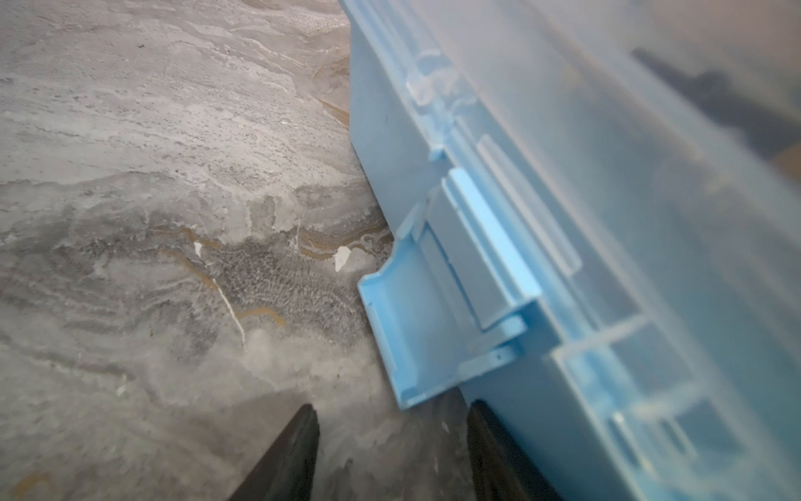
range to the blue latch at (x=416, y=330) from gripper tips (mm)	29
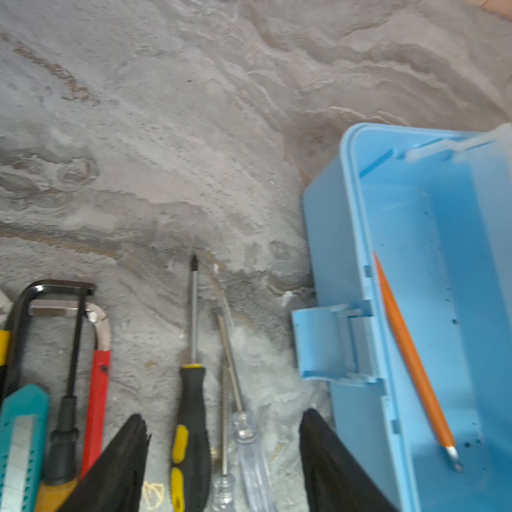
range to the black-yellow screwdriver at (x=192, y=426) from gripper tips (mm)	98
